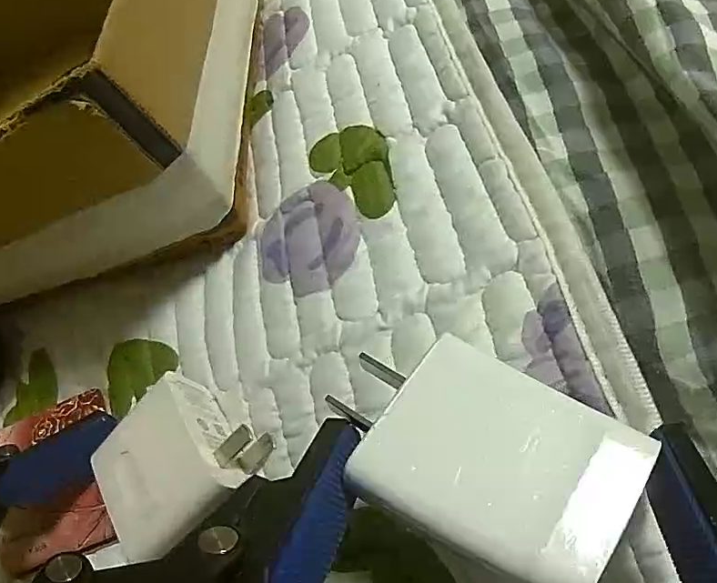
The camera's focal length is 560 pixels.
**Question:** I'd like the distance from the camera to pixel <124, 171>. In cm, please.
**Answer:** 16.8 cm from the camera.

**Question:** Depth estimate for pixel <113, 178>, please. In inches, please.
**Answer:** 6.7 in, roughly.

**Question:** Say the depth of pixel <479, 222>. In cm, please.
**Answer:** The depth is 16.9 cm.

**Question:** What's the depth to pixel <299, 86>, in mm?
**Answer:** About 234 mm.

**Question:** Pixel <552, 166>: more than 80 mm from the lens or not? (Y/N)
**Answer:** Y.

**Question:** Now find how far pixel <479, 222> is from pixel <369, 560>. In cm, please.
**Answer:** Close to 10.6 cm.

